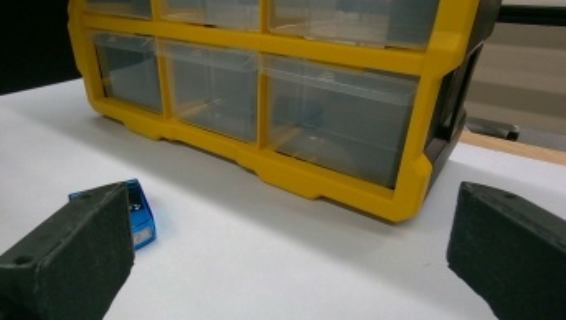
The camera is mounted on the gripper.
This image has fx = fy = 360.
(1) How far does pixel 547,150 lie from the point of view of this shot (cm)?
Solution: About 44.1 cm
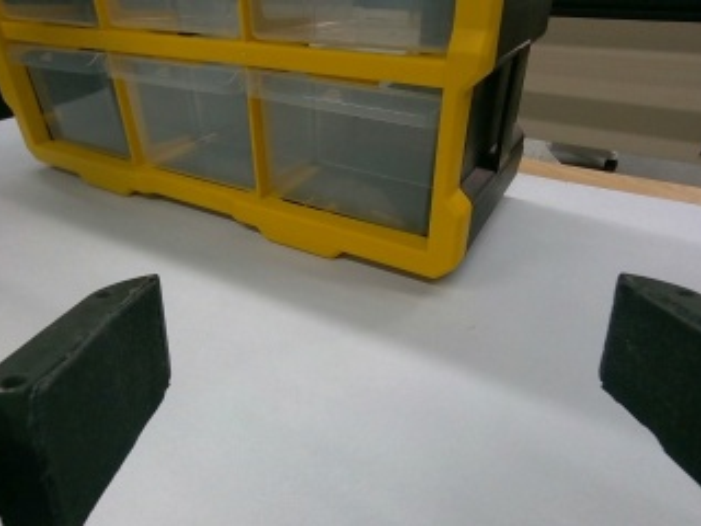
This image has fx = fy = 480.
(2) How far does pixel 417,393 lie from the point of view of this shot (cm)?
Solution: About 20.5 cm
